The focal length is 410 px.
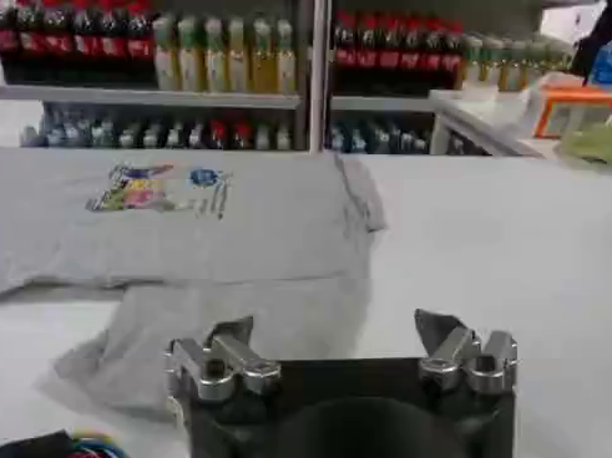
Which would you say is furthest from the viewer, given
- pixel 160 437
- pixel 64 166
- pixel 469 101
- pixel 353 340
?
pixel 469 101

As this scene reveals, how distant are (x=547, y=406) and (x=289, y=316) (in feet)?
0.598

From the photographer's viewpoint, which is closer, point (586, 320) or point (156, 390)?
point (156, 390)

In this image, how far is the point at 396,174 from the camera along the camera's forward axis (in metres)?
0.580

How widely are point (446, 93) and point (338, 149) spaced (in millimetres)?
397

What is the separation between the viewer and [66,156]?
0.576 metres

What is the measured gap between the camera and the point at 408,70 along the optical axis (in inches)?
52.35

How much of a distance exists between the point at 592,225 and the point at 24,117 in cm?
212.9

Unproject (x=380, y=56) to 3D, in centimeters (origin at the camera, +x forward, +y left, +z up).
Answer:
(130.5, -23.9, 54.7)

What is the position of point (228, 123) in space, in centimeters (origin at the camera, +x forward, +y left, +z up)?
(142.8, 26.1, 35.8)

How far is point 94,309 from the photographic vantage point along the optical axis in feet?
1.023

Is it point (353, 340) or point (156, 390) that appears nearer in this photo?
point (156, 390)

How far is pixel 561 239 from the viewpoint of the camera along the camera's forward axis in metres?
0.440

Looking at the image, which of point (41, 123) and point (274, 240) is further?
point (41, 123)

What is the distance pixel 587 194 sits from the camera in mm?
558

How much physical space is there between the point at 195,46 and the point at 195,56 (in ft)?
0.093

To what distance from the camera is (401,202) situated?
0.501m

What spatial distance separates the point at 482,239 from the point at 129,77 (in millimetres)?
1215

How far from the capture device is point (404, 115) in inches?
61.21

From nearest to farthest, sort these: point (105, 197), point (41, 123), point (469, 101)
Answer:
point (105, 197) < point (469, 101) < point (41, 123)

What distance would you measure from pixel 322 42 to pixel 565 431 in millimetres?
1098

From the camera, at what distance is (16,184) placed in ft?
1.622

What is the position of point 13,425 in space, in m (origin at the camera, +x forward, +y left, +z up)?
(0.230, 0.160, -0.107)
